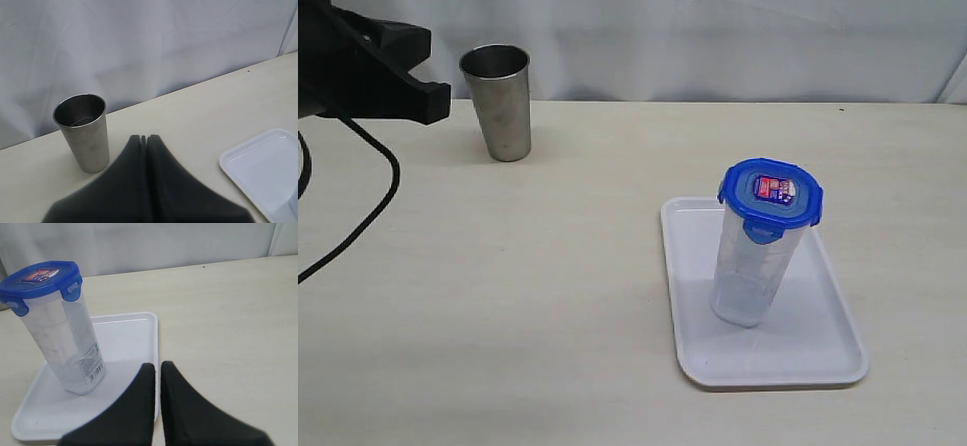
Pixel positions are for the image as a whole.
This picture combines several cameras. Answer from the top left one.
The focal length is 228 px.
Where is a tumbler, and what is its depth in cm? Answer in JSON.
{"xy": [84, 131], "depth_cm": 38.0}
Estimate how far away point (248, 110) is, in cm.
59.3
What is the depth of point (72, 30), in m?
0.462
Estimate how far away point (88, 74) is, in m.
0.531
